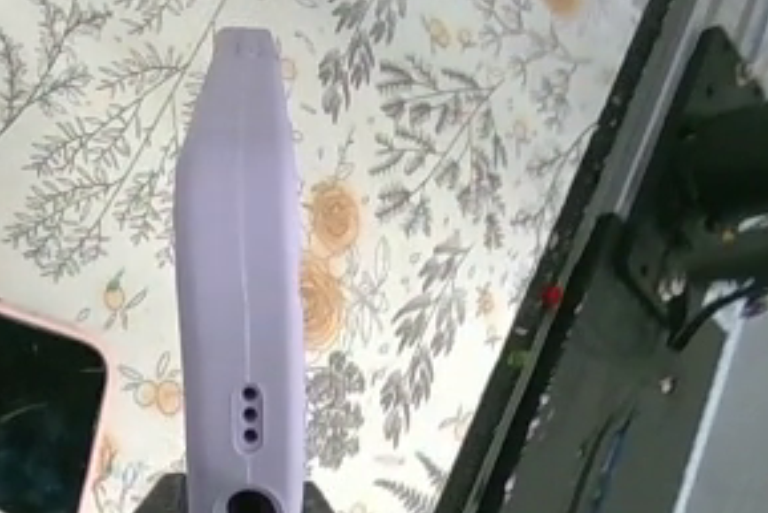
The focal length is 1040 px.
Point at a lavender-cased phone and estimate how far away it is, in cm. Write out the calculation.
Location: (235, 190)
Endpoints: (187, 396), (304, 393)
Apparent span = sqrt((304 - 187)^2 + (396 - 393)^2) = 117 px
True span: about 1.1 cm
Distance from the camera = focal length * true span / apparent span = 1040 * 1.1 / 117 = 9.8 cm
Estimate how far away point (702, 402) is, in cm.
59.1
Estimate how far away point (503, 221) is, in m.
0.509
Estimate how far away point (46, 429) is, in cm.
34.3
